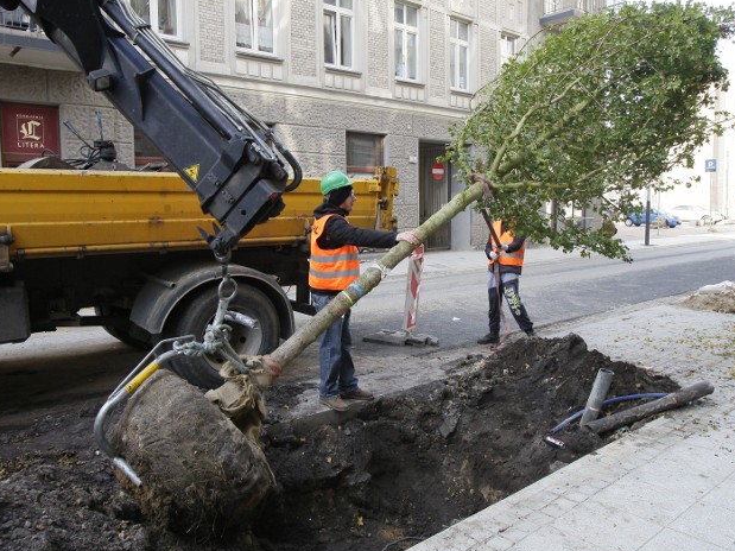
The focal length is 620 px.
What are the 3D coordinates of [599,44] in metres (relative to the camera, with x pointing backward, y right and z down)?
(-4.78, 1.81, -1.81)

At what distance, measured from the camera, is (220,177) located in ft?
10.1

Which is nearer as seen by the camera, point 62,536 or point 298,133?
point 62,536

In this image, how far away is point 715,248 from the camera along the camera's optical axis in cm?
2275

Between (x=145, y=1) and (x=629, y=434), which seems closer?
(x=629, y=434)

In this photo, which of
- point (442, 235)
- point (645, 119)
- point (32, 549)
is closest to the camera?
point (32, 549)

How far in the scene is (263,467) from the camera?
295 cm

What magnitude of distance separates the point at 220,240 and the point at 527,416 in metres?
2.69

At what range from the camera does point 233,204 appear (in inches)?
122

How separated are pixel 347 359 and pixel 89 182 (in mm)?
2476

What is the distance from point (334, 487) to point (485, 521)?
1.14m

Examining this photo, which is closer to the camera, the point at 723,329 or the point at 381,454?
the point at 381,454

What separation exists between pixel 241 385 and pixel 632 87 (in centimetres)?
371

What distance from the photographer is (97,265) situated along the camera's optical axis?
530 cm

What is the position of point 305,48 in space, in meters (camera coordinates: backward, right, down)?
(-15.28, -1.55, -5.70)

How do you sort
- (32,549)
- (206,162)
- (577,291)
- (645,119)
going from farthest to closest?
(577,291) → (645,119) → (206,162) → (32,549)

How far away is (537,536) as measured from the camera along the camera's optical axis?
2.83 m

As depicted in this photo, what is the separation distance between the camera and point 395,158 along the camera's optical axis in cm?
1785

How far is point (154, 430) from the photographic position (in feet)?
9.26

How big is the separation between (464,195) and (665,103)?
1.91 metres

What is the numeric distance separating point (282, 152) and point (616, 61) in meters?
2.94

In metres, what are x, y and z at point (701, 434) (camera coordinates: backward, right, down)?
(-4.07, 2.18, 1.03)

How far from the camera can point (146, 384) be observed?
9.91ft
